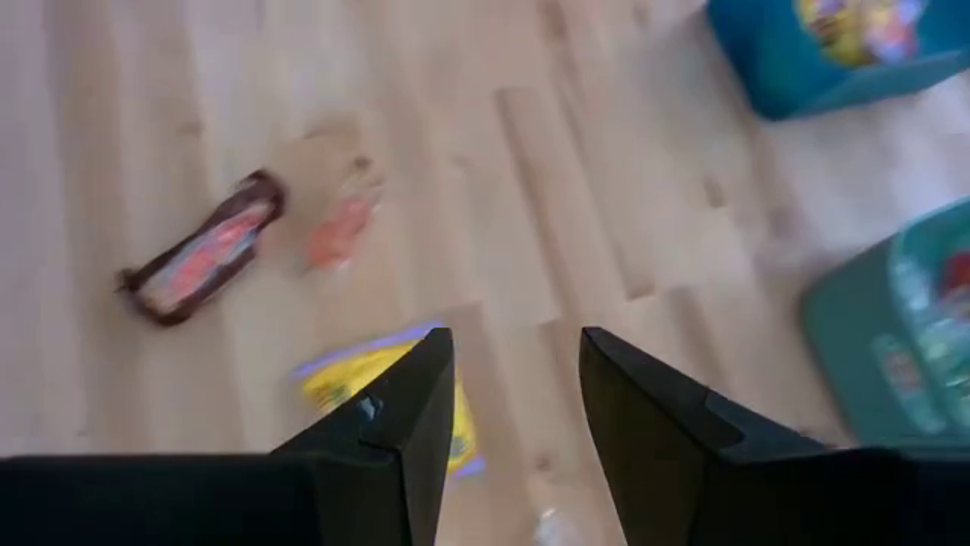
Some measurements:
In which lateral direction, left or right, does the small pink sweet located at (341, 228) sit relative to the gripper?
The small pink sweet located at (341, 228) is positioned to the gripper's left.

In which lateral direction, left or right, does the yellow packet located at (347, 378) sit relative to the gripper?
The yellow packet located at (347, 378) is positioned to the gripper's left.

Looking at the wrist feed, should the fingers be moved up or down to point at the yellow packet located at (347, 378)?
For pointing at the yellow packet located at (347, 378), the required shift in the wrist image is down.

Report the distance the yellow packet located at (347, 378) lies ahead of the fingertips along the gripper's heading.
The approach-axis offset between the TCP and the yellow packet located at (347, 378) is 11.9 cm.

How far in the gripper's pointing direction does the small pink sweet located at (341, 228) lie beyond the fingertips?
The axial distance from the jaws to the small pink sweet located at (341, 228) is 17.1 cm.

